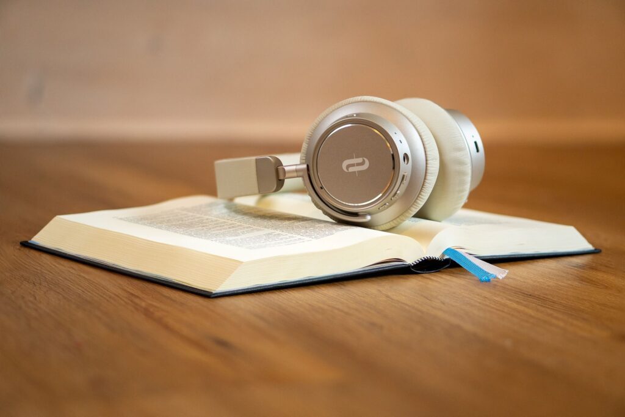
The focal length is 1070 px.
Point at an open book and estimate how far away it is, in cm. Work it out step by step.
Location: (281, 241)
Endpoints: (27, 245), (591, 245)
Size in pixels = 591 - 27 = 564 px
Physical size ≈ 31.7 cm
Distance = focal length · physical size / size in pixels = 1070 · 31.7 / 564 = 60.1 cm
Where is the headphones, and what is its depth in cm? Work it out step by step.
Location: (372, 163)
Endpoints: (215, 175), (483, 154)
Size in pixels = √((483 - 215)² + (175 - 154)²) = 269 px
Physical size ≈ 15.6 cm
Distance = focal length · physical size / size in pixels = 1070 · 15.6 / 269 = 62.1 cm
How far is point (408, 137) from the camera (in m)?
0.609
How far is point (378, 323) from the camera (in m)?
0.517
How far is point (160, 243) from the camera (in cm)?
57.7
